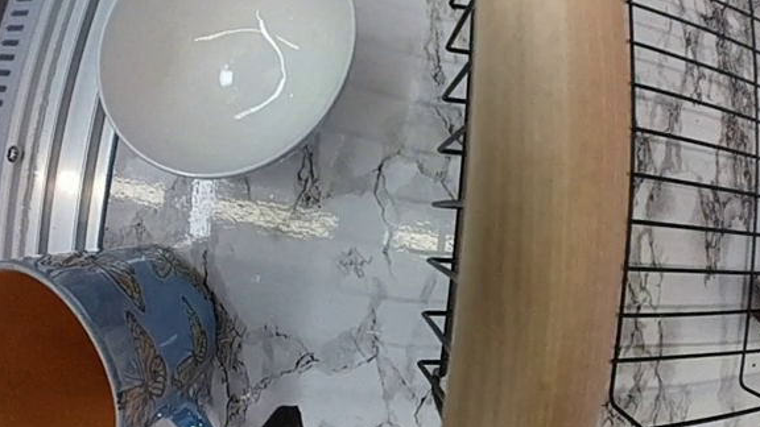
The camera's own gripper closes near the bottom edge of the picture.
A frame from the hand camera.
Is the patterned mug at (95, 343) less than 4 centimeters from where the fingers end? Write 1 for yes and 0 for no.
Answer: 0
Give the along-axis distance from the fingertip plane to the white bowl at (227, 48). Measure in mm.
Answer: 173 millimeters
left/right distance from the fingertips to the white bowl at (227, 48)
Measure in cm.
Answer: 8.7 centimeters to the left
